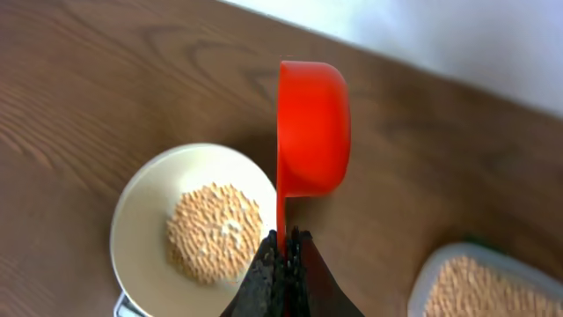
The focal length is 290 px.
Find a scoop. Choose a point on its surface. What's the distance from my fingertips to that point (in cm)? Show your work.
Where the fingertips would meet: at (278, 262), depth: about 9.5 cm
Scoop: at (313, 108), depth: about 10.5 cm
Ahead = object depth - fingertip depth = 10.5 - 9.5 = 1.0 cm
Right of the fingertips: about 1.3 cm
Down from the fingertips: about -5.3 cm
Distance = sqrt(ahead^2 + right^2 + down^2) = sqrt(1.0^2 + 1.3^2 + (-5.3)^2) = 5.5 cm
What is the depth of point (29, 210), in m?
0.40
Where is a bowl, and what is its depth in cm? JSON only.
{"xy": [192, 165], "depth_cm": 31.0}
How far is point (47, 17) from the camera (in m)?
0.49
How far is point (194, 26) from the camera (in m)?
0.45
